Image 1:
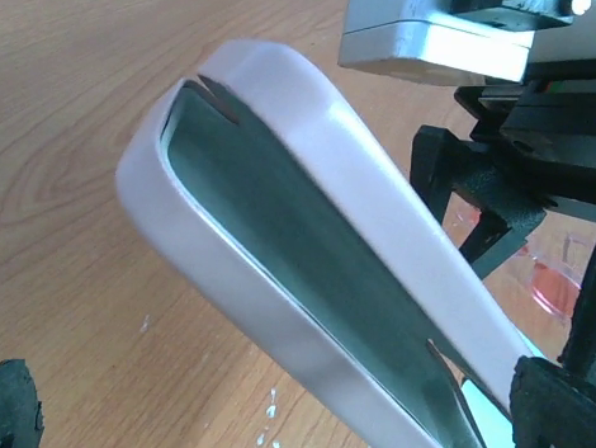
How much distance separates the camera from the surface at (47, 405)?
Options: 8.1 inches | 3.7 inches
8.1 inches
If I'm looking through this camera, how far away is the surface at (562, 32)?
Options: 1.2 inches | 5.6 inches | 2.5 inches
5.6 inches
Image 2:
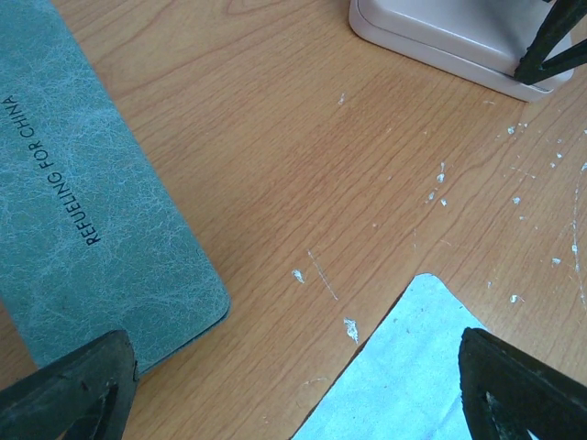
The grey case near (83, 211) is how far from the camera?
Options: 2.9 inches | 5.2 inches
5.2 inches
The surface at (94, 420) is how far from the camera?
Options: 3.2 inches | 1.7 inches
3.2 inches
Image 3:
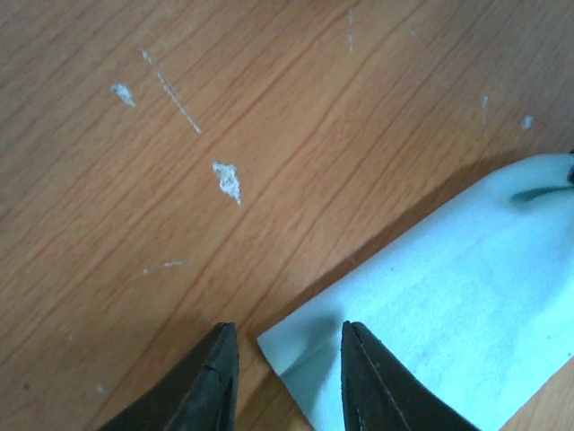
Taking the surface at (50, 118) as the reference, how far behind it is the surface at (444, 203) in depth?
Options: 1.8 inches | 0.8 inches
0.8 inches
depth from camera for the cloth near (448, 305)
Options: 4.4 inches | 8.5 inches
4.4 inches
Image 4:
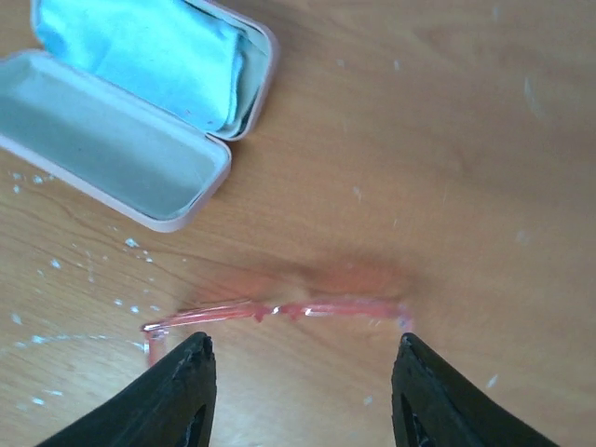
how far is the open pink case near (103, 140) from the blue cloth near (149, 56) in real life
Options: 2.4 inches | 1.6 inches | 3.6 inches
2.4 inches
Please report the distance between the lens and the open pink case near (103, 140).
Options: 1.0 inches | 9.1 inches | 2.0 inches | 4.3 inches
9.1 inches
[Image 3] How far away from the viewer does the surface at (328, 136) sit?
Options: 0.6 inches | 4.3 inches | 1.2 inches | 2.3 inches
4.3 inches
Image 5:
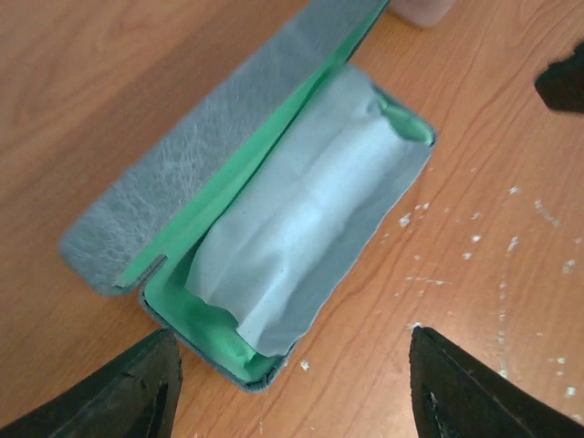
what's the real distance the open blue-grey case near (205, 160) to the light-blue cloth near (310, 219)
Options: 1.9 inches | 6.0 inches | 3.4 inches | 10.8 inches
3.4 inches
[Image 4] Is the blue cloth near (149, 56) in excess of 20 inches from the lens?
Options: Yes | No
No
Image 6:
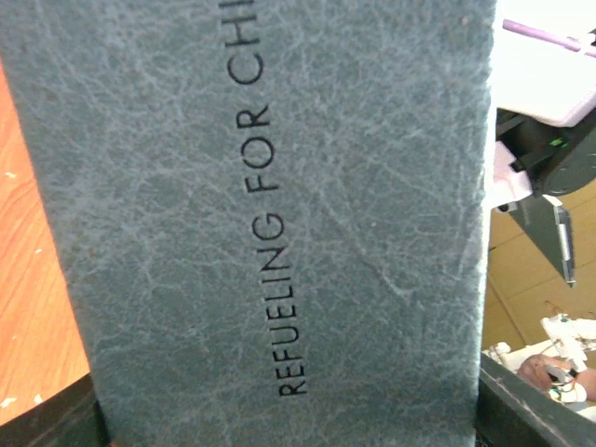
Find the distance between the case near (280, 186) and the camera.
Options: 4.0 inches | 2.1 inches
2.1 inches
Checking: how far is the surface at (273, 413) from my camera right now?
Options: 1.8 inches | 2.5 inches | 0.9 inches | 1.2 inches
2.5 inches
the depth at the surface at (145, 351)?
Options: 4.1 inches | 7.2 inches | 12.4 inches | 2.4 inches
2.4 inches
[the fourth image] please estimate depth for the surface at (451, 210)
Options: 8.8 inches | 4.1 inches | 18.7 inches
8.8 inches
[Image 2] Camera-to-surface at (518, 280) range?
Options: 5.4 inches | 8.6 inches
8.6 inches
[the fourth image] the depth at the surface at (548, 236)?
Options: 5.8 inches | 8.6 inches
8.6 inches
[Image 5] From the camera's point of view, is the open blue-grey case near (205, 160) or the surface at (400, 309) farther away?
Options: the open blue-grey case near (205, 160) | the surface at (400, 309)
the surface at (400, 309)
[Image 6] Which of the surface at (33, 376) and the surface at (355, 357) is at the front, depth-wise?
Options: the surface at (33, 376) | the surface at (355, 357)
the surface at (355, 357)
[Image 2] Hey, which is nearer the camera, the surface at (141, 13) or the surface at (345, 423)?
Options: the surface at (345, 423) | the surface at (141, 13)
the surface at (345, 423)
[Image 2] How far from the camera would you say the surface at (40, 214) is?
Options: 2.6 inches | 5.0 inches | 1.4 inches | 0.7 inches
5.0 inches
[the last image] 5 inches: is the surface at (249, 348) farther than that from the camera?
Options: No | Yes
No
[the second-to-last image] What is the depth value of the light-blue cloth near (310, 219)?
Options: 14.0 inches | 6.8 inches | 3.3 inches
6.8 inches
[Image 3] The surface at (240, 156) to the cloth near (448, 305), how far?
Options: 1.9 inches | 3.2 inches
3.2 inches
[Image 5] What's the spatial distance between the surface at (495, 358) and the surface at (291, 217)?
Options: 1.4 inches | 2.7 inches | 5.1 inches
5.1 inches
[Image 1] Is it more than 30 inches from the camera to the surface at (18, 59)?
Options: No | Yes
No
